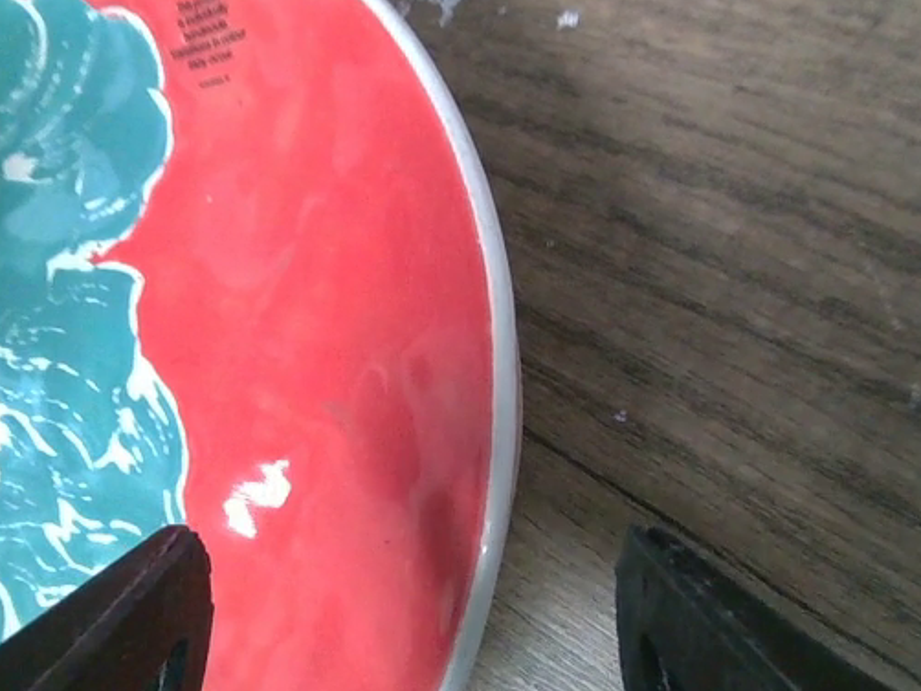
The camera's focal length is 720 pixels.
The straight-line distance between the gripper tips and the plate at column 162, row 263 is 10 centimeters.
